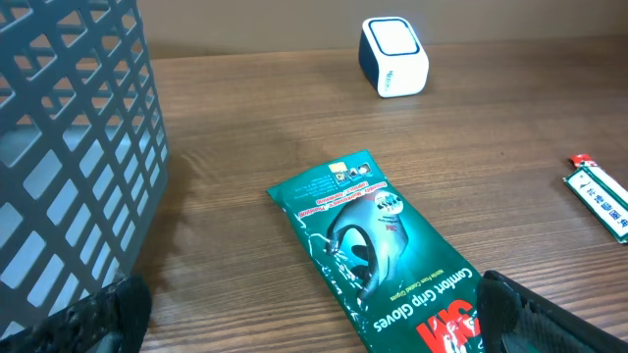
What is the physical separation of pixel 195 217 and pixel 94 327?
287mm

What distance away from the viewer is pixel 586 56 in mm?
682

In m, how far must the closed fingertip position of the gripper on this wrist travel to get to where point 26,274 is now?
0.152

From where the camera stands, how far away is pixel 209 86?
0.529 metres

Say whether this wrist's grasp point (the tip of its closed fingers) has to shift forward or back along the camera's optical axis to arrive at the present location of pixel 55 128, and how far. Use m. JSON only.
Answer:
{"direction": "forward", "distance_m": 0.072}

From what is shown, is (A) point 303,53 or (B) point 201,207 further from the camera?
(A) point 303,53

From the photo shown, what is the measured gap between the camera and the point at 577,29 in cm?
74.0

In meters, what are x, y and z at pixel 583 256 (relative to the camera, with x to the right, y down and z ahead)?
(0.284, 0.084, 0.334)

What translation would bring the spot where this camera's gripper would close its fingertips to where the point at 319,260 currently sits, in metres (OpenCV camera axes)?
(0.005, 0.045, 0.205)

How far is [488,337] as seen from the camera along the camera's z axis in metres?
0.087

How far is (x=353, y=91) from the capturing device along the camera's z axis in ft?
1.768

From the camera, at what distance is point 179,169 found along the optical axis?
39.5 cm

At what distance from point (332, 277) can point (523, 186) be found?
285 mm

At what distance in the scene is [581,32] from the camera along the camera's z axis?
0.749 meters

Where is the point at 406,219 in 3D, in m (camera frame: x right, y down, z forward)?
(0.098, 0.045, 0.341)

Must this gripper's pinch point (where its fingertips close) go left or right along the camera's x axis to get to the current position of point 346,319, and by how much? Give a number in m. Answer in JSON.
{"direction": "right", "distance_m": 0.029}

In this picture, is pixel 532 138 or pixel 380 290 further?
pixel 532 138

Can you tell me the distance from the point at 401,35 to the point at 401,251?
0.378 m

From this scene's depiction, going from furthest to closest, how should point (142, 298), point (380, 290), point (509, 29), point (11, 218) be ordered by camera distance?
point (509, 29), point (380, 290), point (11, 218), point (142, 298)

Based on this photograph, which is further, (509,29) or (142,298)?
(509,29)

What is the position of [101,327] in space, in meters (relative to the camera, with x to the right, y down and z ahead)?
(-0.049, 0.035, 0.072)

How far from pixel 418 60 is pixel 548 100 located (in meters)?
0.253

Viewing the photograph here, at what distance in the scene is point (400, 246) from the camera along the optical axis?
31.4cm

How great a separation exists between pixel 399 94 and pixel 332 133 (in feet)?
0.517

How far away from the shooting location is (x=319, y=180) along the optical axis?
0.367 meters

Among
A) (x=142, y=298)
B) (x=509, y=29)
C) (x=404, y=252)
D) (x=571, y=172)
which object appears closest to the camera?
(x=142, y=298)

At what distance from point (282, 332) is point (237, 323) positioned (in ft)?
0.128
